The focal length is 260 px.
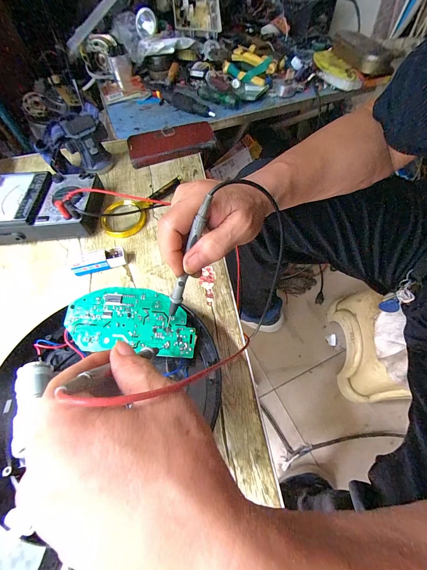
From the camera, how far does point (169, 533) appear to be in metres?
0.092

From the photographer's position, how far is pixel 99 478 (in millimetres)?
99

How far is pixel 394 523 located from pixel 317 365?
64.8 centimetres

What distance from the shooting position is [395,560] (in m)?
0.110

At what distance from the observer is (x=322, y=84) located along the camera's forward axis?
611mm

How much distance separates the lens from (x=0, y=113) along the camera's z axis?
0.601 meters

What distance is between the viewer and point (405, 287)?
0.426m

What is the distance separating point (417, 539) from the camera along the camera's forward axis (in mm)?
124

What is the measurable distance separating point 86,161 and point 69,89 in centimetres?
50.5

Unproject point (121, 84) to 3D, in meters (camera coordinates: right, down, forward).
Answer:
(-0.223, -0.489, 0.625)

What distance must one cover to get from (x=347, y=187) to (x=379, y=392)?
0.535m

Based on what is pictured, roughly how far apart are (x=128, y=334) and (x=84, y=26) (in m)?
0.841

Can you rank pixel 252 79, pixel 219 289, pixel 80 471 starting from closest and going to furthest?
pixel 80 471 < pixel 219 289 < pixel 252 79

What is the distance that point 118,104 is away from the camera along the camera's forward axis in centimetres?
60.8

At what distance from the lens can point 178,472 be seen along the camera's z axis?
10.3cm

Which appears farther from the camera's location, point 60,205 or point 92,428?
point 60,205

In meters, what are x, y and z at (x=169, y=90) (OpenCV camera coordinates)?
(-0.102, -0.453, 0.598)

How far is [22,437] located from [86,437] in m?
0.158

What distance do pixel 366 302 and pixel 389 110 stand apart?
35.18 inches

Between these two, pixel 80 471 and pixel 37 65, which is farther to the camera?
pixel 37 65

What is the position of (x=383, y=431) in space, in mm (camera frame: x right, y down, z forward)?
(430, 369, 648)

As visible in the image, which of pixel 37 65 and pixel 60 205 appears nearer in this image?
pixel 60 205

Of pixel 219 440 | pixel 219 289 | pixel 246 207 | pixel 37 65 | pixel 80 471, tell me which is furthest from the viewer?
pixel 37 65
